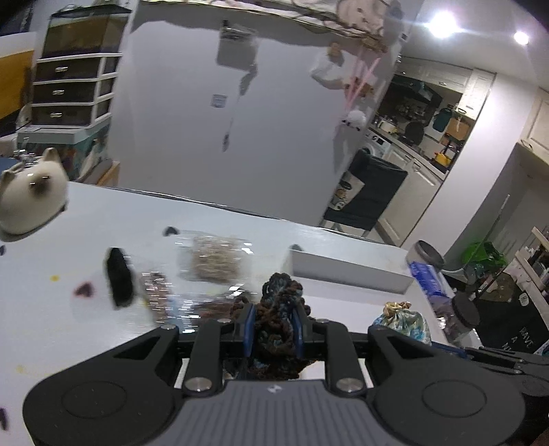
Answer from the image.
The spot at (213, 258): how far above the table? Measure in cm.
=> 2.6
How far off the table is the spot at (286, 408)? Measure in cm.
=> 25.2
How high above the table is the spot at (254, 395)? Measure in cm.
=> 24.7
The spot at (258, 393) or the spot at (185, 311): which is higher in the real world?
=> spot at (258, 393)
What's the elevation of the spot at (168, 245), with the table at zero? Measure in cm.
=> 0.0
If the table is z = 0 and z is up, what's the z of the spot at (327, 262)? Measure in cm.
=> 3.9
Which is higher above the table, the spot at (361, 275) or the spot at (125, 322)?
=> spot at (361, 275)
